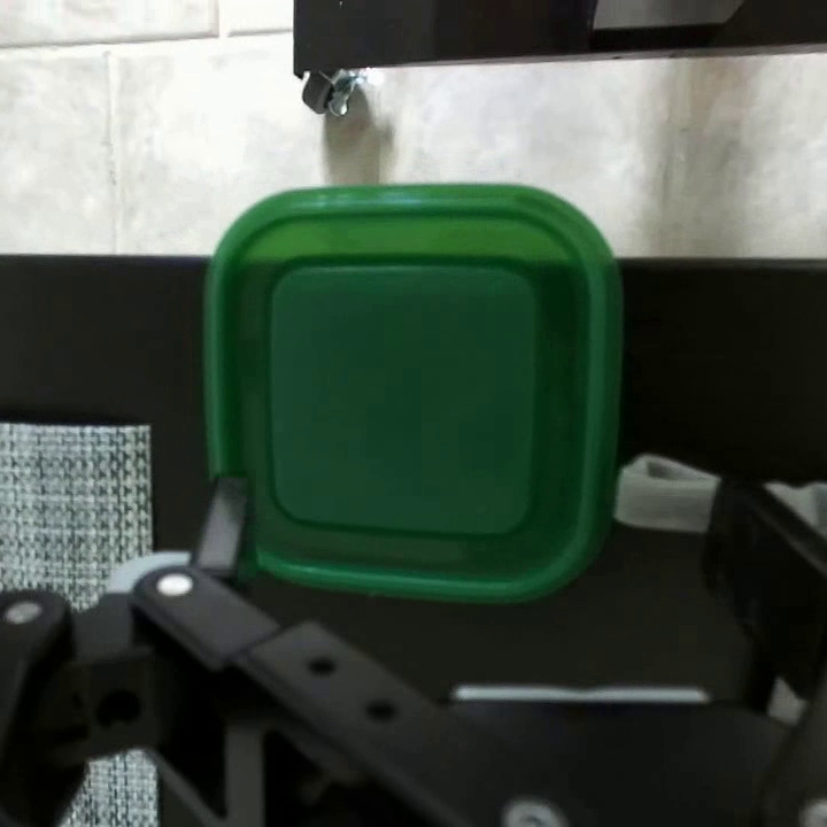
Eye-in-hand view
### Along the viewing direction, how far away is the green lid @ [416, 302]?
17.7cm

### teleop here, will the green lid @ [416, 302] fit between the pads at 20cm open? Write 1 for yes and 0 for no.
1

